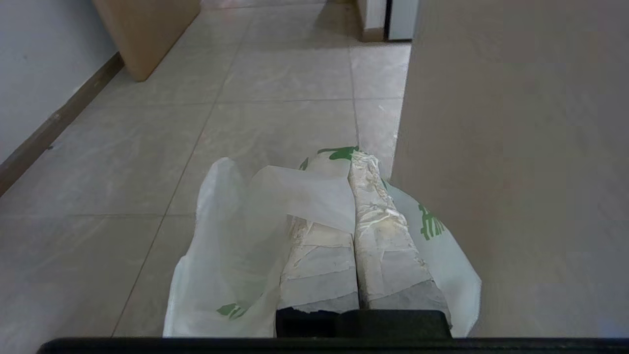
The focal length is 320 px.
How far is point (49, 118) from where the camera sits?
1.252 m

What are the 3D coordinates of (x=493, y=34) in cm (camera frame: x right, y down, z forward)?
(15.6, -12.6, 27.4)

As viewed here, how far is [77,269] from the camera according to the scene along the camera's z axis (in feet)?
2.791

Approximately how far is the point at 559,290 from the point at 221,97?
141.4 centimetres

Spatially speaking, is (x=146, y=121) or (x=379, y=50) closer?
(x=146, y=121)

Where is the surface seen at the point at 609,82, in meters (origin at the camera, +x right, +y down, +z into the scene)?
(0.149, -0.049, 0.159)

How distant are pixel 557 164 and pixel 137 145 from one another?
131.4 cm

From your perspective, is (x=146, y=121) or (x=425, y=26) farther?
(x=146, y=121)

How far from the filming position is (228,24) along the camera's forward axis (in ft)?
6.617

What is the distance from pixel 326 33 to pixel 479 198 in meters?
1.774

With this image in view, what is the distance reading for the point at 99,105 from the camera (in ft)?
4.661

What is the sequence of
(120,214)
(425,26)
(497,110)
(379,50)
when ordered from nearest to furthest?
1. (497,110)
2. (425,26)
3. (120,214)
4. (379,50)

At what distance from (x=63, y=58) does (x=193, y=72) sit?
523 mm

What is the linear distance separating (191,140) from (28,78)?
63.4 cm

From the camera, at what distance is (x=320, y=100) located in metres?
1.362

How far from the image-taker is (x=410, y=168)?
61.9cm

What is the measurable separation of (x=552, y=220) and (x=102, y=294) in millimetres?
948

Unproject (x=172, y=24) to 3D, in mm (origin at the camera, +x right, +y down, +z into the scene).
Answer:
(-821, -892, 1817)

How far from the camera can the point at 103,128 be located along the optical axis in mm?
1303

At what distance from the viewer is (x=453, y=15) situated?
0.364 meters

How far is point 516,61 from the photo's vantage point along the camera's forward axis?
0.241 meters

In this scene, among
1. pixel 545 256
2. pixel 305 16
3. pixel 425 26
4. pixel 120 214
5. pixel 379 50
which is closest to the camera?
pixel 545 256

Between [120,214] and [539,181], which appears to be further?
[120,214]
